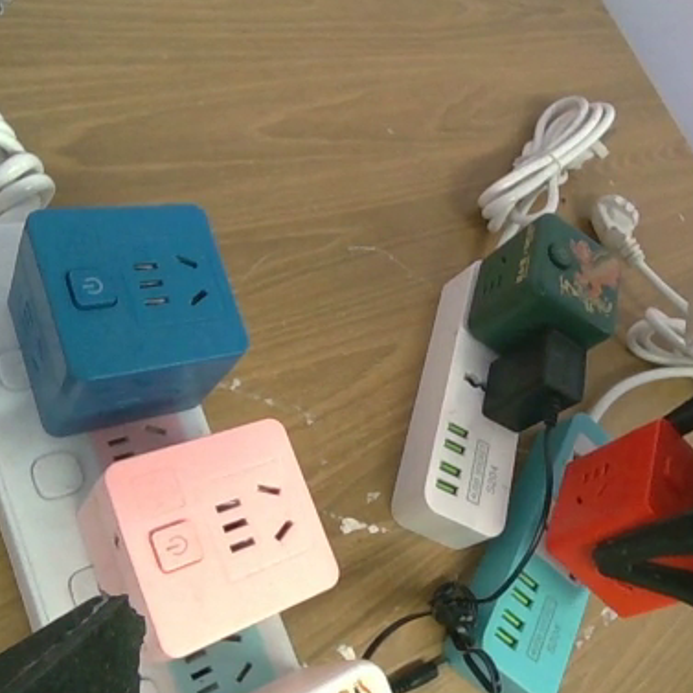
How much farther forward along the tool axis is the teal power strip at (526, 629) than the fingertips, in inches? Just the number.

7.3

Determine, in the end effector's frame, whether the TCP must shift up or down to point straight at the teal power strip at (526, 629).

down

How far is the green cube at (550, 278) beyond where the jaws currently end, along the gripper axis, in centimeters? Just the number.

26.6

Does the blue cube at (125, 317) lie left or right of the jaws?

left

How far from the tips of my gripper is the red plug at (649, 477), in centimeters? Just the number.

23.0

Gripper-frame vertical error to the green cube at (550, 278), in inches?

down: 1.4

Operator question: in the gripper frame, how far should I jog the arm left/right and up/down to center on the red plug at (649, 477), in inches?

right: 3.7, then down: 3.8

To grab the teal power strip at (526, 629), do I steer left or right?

right

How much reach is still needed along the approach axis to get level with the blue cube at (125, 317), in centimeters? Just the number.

14.2

